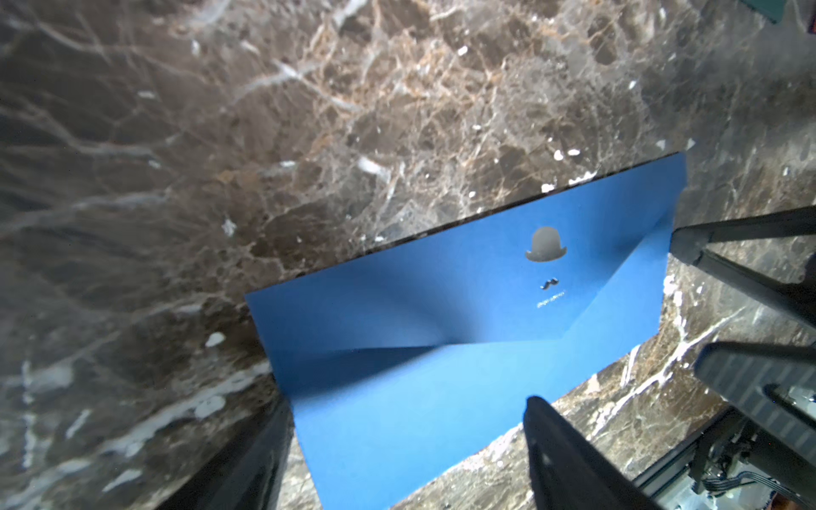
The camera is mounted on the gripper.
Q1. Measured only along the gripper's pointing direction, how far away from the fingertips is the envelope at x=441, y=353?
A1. It's 2.4 cm.

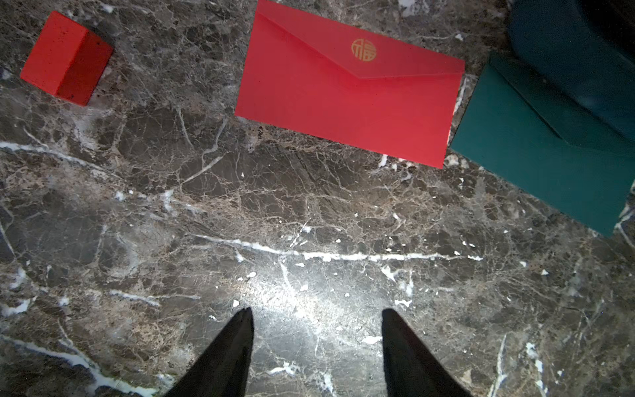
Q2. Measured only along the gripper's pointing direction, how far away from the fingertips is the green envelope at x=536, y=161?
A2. It's 17.2 cm.

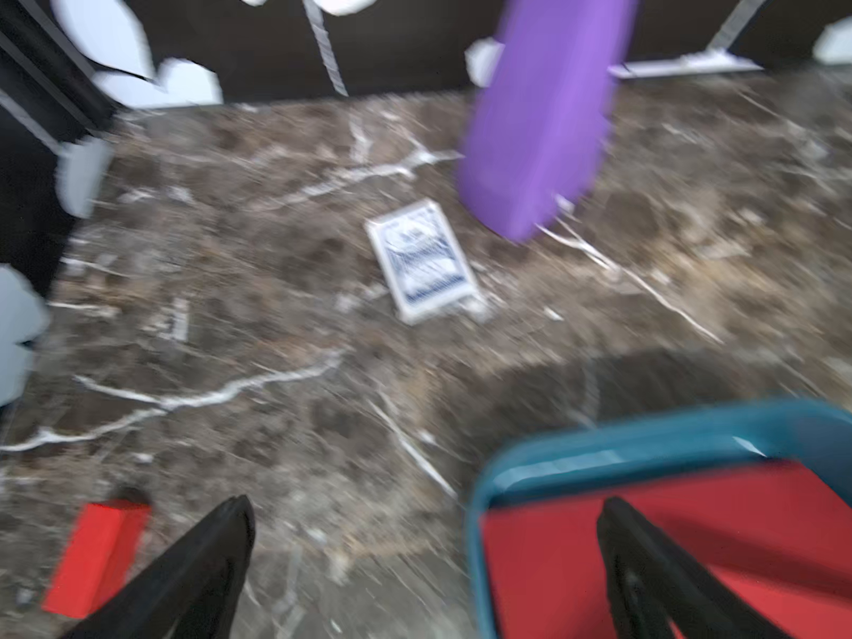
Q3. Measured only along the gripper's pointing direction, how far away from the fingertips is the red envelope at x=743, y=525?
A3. It's 7.1 cm.

